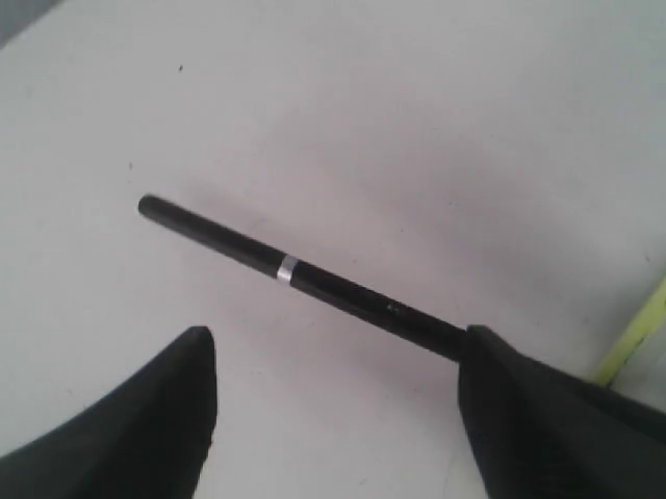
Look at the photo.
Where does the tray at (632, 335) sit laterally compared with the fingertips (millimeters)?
right by 106

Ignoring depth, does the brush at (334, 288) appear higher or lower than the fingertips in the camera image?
higher

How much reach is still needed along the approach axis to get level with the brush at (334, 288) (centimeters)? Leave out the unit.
5.1

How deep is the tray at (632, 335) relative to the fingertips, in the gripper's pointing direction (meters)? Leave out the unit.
0.060

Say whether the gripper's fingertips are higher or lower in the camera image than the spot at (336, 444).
higher

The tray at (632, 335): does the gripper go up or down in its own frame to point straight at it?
down

